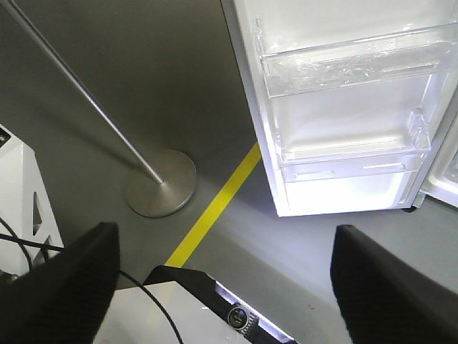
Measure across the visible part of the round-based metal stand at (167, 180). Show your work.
Real size ≈ 27.4 cm
Edges: (131, 207), (192, 163)
Size in the image = √((192 - 131)² + (207 - 163)²) = 75 px
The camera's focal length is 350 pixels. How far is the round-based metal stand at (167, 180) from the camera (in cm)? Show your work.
Depth = focal length × real size / size in the image = 350 × 27.4 / 75 = 127.9 cm
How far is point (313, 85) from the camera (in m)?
0.506
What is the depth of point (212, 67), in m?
1.624
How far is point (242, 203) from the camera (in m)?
1.221
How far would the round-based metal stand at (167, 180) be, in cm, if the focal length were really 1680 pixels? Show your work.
Depth = focal length × real size / size in the image = 1680 × 27.4 / 75 = 613.8 cm
